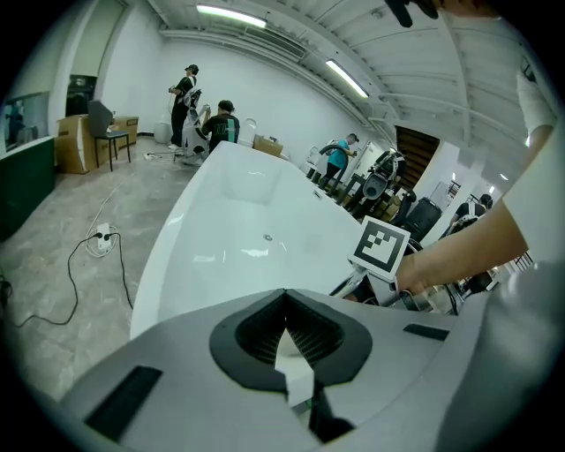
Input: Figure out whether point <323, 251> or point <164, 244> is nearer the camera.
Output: Point <164, 244>.
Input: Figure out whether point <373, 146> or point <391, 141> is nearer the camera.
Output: Point <391, 141>.
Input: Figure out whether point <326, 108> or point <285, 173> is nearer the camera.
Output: Point <285, 173>.
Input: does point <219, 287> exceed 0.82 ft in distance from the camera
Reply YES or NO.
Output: YES.
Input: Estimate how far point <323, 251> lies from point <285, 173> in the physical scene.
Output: Approx. 2.8 ft.
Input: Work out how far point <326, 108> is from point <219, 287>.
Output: Approx. 14.8 ft.
